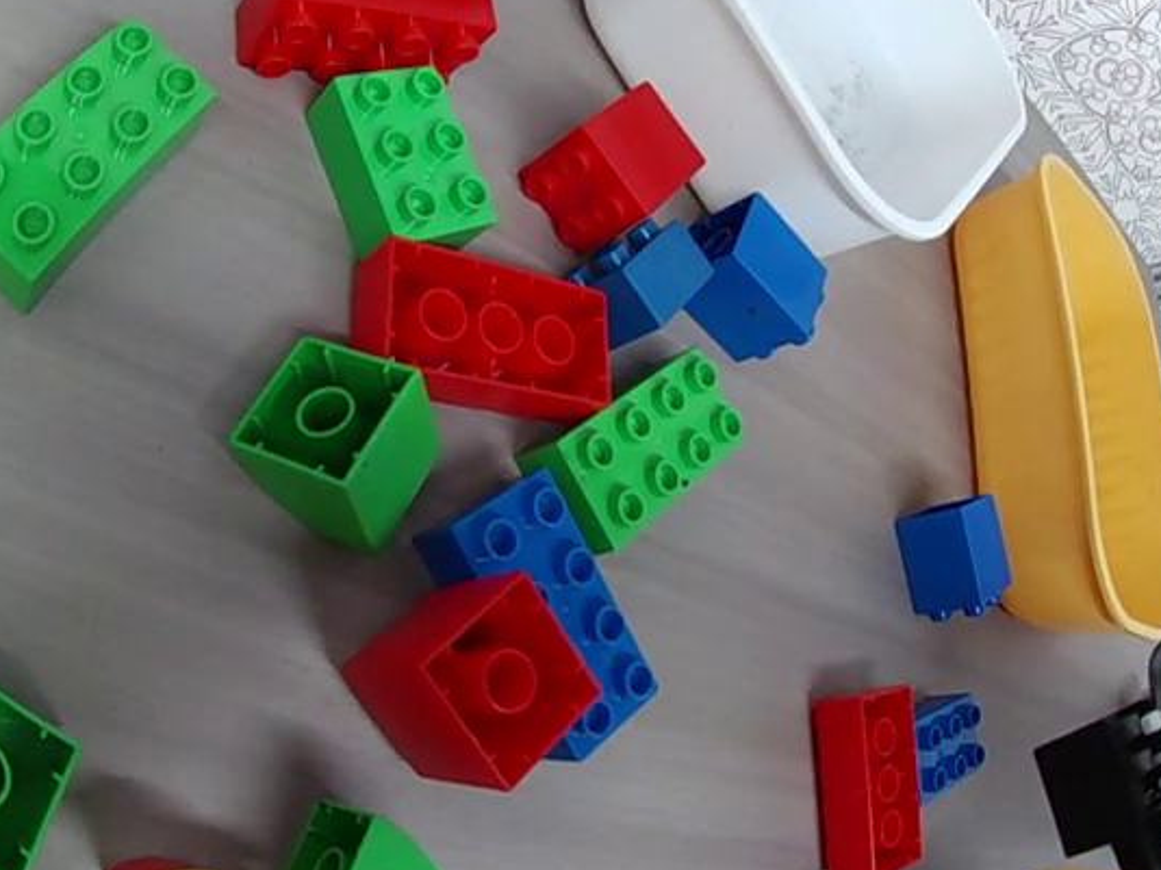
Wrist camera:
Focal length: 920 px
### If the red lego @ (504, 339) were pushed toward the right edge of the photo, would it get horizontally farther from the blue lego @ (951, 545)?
no

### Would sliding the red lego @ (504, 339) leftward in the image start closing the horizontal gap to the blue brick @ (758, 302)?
no

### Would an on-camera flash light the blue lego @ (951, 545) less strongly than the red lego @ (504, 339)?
yes

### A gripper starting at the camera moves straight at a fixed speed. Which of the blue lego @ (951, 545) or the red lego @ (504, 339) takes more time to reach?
the blue lego

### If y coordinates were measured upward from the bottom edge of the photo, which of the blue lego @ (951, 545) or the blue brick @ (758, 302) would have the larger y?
the blue brick

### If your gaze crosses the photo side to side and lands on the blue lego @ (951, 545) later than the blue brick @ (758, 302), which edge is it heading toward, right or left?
right

